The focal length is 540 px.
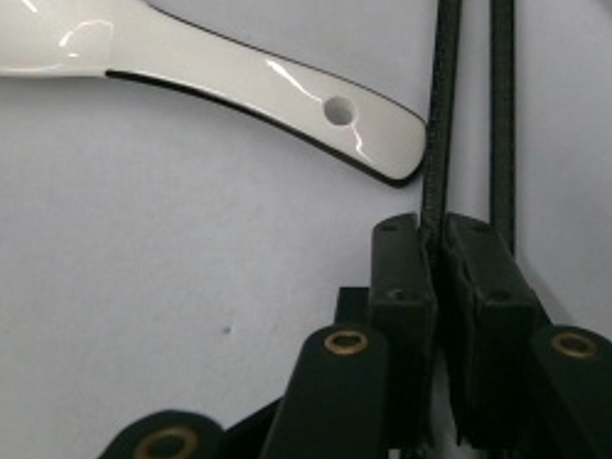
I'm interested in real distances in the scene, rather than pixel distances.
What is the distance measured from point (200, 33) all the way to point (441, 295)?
7.7 centimetres

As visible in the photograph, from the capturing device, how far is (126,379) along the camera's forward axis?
0.374ft

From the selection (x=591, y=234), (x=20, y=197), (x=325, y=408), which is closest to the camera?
(x=325, y=408)

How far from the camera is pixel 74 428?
0.372 ft

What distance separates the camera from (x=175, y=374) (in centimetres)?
11.3

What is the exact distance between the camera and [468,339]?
73mm

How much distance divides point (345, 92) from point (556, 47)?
52 millimetres

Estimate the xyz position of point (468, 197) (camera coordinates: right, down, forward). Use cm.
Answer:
(3.4, -0.7, 10.9)

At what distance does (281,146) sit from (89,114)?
46 millimetres

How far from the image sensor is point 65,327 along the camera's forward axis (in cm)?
11.9

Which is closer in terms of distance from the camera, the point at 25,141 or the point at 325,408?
the point at 325,408

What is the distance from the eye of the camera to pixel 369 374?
0.063 m

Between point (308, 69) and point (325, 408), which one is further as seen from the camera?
point (308, 69)

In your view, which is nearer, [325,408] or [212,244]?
[325,408]

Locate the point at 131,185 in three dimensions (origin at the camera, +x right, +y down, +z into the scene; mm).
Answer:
(-38, -10, 125)

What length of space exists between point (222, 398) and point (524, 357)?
6.5cm

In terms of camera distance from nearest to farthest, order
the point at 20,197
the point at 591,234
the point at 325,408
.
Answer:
1. the point at 325,408
2. the point at 591,234
3. the point at 20,197

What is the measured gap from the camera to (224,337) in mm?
113

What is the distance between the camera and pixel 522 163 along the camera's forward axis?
11.3 centimetres

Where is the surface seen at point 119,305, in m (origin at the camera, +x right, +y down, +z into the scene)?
(-0.039, 0.016, 0.118)

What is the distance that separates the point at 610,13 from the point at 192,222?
0.359 ft

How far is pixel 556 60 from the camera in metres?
0.118
